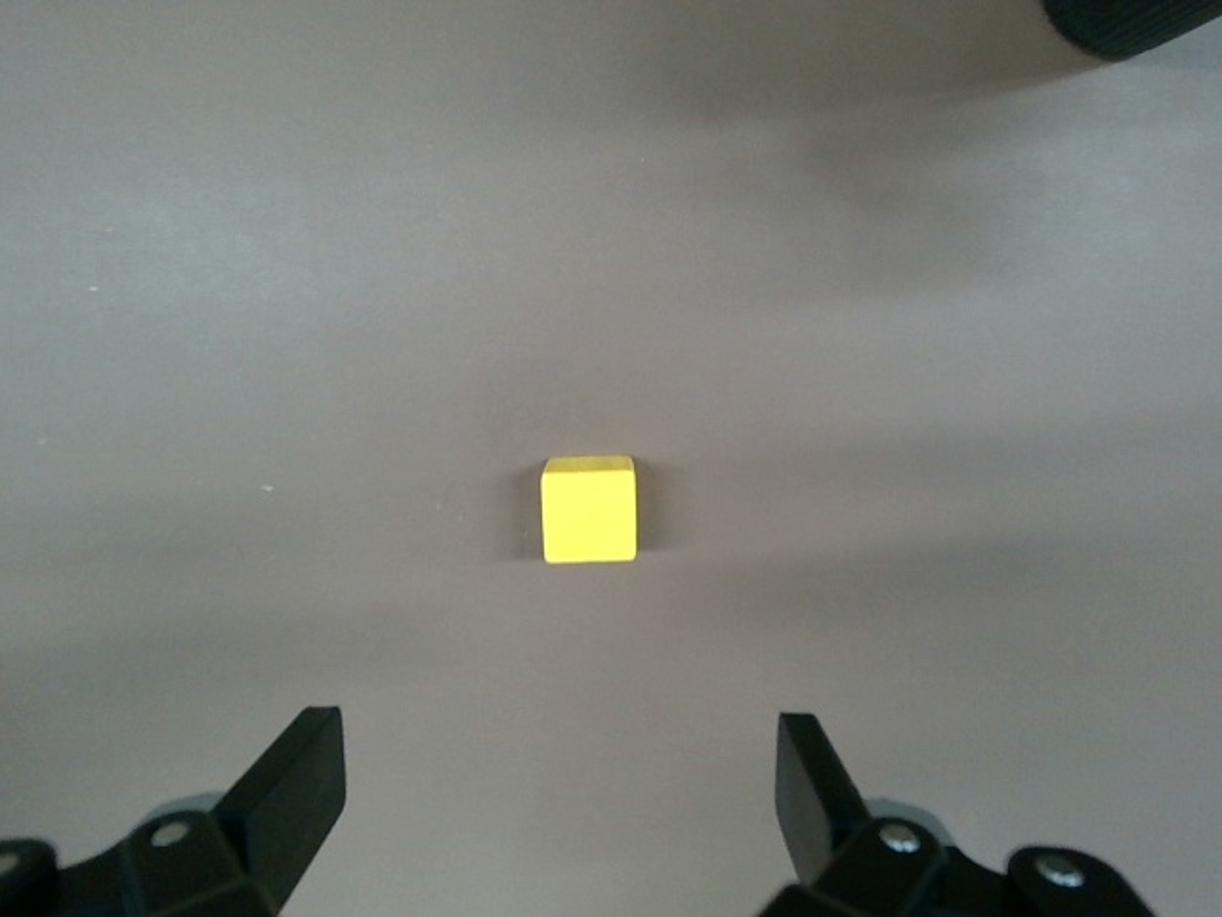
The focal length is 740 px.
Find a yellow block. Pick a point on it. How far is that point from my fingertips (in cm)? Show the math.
Where the fingertips would meet: at (567, 730), depth ≈ 16.4 cm
Yellow block: at (587, 491), depth ≈ 39.0 cm
Forward = object depth − fingertip depth = 39.0 − 16.4 = 22.6 cm
Right of the fingertips ≈ -0.4 cm
Down from the fingertips ≈ -4.4 cm
Straight-line distance = √(forward² + right² + down²) = √(22.6² + (-0.4)² + (-4.4)²) = 23.0 cm
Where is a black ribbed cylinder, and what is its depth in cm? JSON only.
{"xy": [1114, 29], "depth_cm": 36.4}
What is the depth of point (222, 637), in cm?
45.2
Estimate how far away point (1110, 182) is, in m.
0.41
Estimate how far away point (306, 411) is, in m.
0.42
